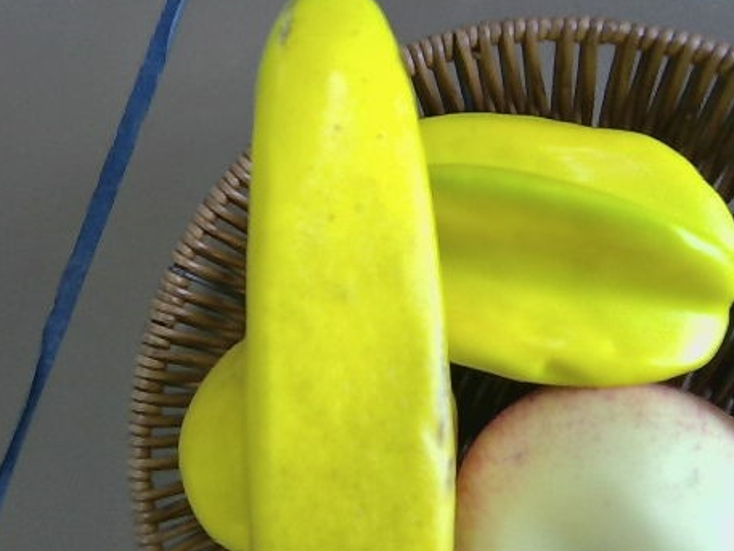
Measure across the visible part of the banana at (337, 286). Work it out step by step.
Real size ≈ 3.5 cm
Edges: (248, 286), (439, 286)
Size in pixels = 439 - 248 = 191 px
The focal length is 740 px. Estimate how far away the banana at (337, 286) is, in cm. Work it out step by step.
Depth = focal length · real size / size in pixels = 740 · 3.5 / 191 = 13.6 cm
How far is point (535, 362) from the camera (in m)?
0.173
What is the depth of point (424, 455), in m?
0.127
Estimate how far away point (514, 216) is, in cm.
17.6
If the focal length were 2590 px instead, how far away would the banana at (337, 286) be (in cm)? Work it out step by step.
Depth = focal length · real size / size in pixels = 2590 · 3.5 / 191 = 47.5 cm
